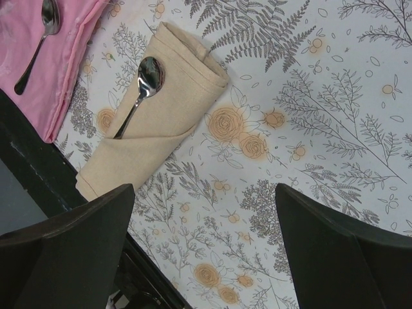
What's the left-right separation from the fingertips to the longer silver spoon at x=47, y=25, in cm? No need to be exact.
Relative to the jaws, the side-to-side position of the longer silver spoon at x=47, y=25 is 21 centimetres to the left.

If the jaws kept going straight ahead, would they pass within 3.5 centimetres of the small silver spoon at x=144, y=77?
no

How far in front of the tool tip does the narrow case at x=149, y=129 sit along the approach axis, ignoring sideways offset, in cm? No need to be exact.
Looking down the gripper's axis, the fingertips are behind the narrow case at x=149, y=129 by 14 centimetres.

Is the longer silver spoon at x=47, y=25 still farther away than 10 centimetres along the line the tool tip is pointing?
yes

